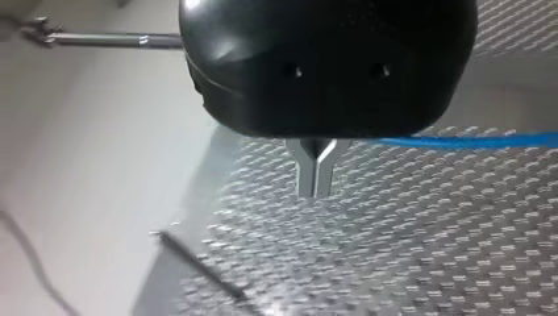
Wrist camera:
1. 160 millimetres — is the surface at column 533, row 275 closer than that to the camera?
No
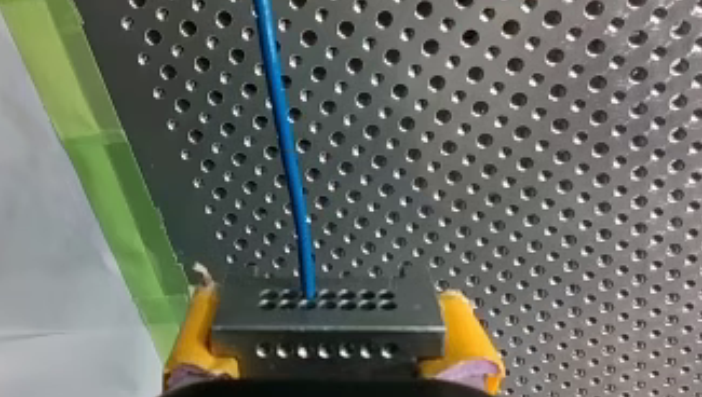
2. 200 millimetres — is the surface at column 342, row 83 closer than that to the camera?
No
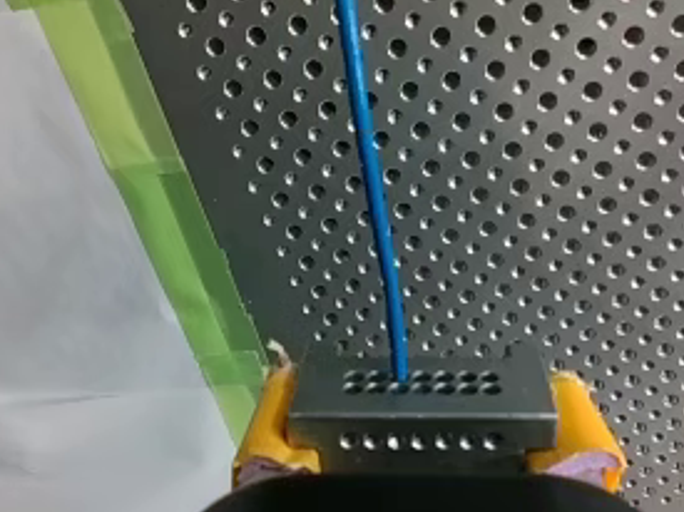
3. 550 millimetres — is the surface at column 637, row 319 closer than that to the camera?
Yes
